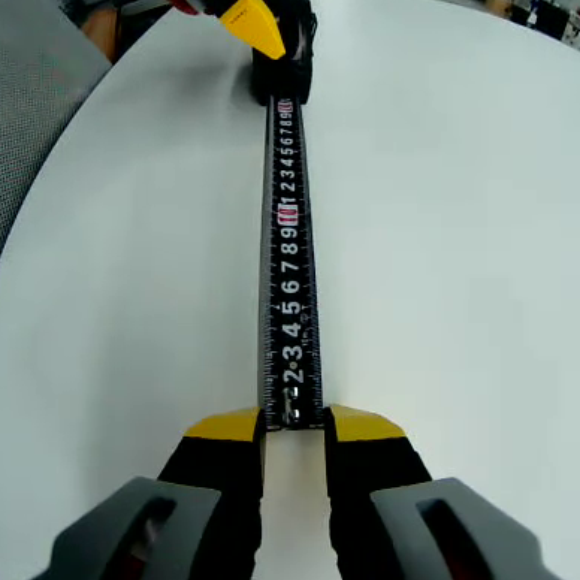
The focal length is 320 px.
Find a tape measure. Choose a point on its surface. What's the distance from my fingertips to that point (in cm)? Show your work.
Where the fingertips would meet: pixel (295, 403), depth ≈ 12.5 cm
Tape measure: pixel (292, 386), depth ≈ 11.5 cm
Forward = object depth - fingertip depth = 11.5 - 12.5 = -1.0 cm
Right of the fingertips ≈ -0.2 cm
Down from the fingertips ≈ -1.3 cm
Total distance = √(forward² + right² + down²) = √((-1.0)² + (-0.2)² + (-1.3)²) = 1.7 cm
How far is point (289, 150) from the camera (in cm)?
17.9
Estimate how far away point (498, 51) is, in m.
0.295
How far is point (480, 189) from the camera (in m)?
0.176
